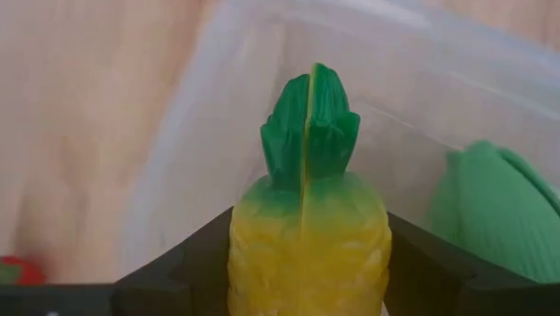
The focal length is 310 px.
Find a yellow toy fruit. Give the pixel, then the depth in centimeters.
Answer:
(309, 247), 6.9 centimeters

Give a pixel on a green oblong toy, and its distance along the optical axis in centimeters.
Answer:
(508,209), 9.4 centimeters

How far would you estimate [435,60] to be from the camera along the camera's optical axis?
0.132 m

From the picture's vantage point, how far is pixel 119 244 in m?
0.163

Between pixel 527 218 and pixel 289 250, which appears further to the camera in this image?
pixel 527 218

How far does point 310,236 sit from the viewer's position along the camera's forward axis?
2.72 inches

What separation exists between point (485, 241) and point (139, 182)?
0.153 meters

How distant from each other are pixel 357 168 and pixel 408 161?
0.071ft

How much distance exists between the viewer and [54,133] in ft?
0.570

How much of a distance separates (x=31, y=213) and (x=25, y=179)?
0.020 m

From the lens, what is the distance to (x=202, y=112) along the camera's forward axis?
0.506 ft

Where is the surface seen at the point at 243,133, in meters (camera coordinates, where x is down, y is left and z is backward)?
(-0.012, 0.017, -0.149)

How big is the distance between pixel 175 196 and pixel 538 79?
6.64 inches

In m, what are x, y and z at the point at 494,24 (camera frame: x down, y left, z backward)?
(-0.055, -0.089, -0.128)

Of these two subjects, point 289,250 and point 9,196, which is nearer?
point 289,250

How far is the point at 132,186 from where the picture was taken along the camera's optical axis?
0.162m

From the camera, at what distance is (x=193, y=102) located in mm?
155

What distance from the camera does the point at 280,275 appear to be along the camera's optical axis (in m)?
0.069

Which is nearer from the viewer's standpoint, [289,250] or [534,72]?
[289,250]
